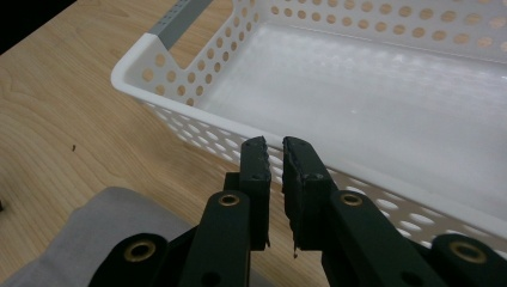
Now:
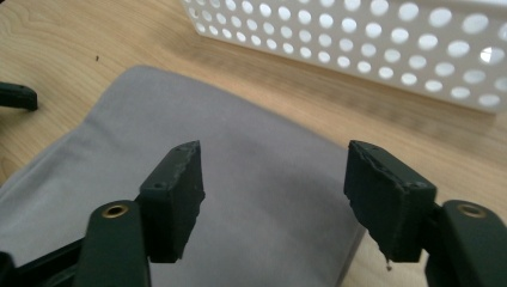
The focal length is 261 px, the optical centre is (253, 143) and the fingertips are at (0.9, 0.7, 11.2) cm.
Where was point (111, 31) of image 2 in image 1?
[92, 113]
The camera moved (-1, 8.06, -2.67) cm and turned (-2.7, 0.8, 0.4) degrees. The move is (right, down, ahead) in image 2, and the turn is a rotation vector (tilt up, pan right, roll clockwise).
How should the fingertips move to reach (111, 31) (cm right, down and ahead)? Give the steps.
Same point in image 1: (92, 113)
Lens distortion: small
Corrected for the turn = (92, 113) rotated by (2.7, -0.8, -0.4) degrees = (86, 101)
Shift in y = 101 - 31 = 70 px
Pixels from centre = 101 - 143 = -42 px
Depth = (focal length * move down - pixels from centre * move ahead) / shift = (261 * 8.06 - (-42) * (-2.67)) / 70 = (2103.66 - 112.14) / 70 = 1991.52 / 70 = 28.5 cm
Right of the camera = (x - centre x) * depth / focal length = (111 - 253) * 28.5 / 261 = -15.5 cm
Down from the camera = (y - centre y) * depth / focal length = (31 - 143) * 28.5 / 261 = -12.2 cm
From the fingertips = (right, down, depth) - fingertips = (-15.5, -12.2, 28.5) - (0.9, 0.7, 11.2) = (-16.4, -12.9, 17.3) cm
Between the fingers? no
